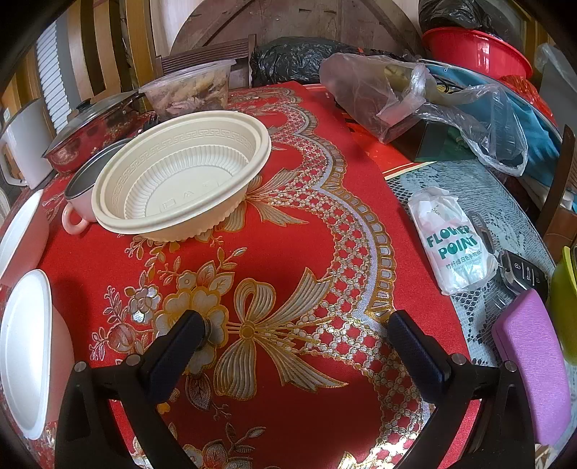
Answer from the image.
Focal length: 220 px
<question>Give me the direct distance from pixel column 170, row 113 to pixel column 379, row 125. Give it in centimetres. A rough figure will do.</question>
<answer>30 cm</answer>
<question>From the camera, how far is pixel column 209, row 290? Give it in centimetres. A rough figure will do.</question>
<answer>13 cm</answer>
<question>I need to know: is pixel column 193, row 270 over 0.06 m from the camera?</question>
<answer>yes</answer>
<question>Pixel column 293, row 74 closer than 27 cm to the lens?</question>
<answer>no</answer>
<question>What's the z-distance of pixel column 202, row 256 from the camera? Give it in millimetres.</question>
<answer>140 mm</answer>
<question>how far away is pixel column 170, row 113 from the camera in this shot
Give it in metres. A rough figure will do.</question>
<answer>0.26 m</answer>
